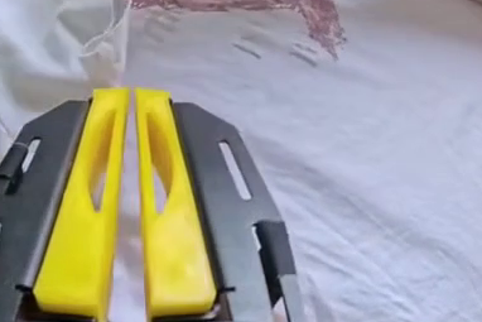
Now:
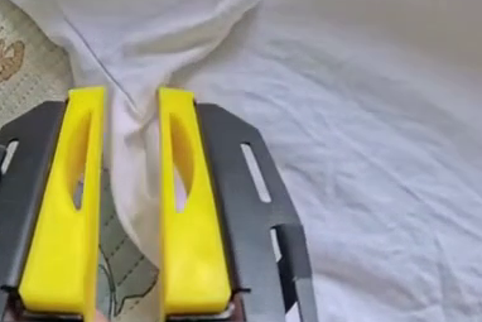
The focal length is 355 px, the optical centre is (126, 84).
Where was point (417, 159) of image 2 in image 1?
[290, 212]
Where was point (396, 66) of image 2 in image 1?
[275, 132]
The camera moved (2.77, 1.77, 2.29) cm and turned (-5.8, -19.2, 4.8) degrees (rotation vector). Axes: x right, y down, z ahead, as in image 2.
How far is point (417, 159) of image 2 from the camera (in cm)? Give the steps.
Same point in image 1: (290, 212)
Lens distortion: too large to triangulate
Depth by eye ≈ 24.8 cm
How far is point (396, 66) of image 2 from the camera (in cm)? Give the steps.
Same point in image 1: (275, 132)
Lens distortion: too large to triangulate
Depth by eye ≈ 29.5 cm
